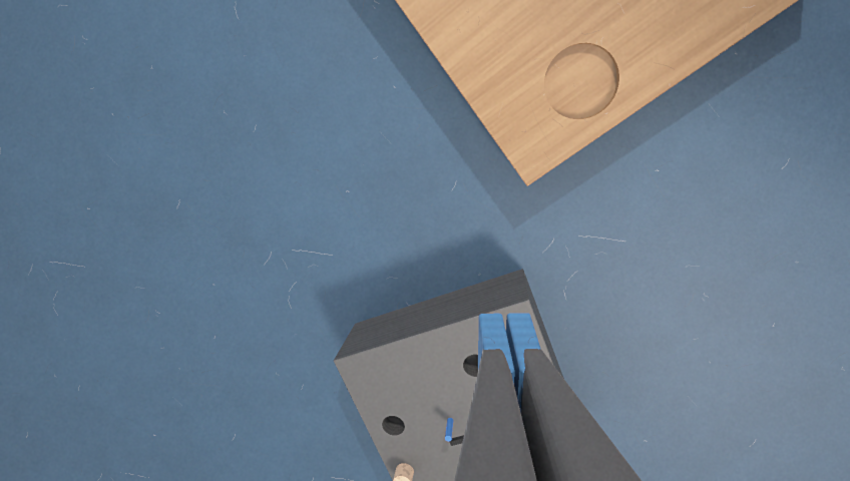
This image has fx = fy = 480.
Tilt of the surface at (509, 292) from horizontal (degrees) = 90
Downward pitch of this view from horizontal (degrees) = 72
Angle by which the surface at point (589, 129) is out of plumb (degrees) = 90
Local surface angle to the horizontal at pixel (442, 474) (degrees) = 0
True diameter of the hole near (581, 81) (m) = 0.04
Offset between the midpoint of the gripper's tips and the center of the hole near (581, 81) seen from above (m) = 0.07
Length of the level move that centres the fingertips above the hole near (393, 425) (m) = 0.18
